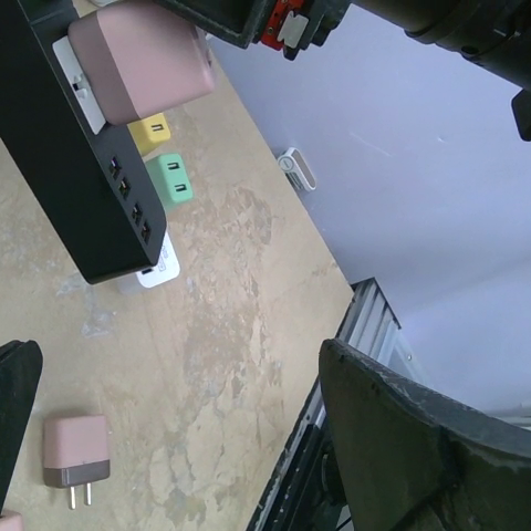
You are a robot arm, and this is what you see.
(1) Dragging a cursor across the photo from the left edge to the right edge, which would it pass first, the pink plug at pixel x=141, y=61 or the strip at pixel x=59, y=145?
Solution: the strip
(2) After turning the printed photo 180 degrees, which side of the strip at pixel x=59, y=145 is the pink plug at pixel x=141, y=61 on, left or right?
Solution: left
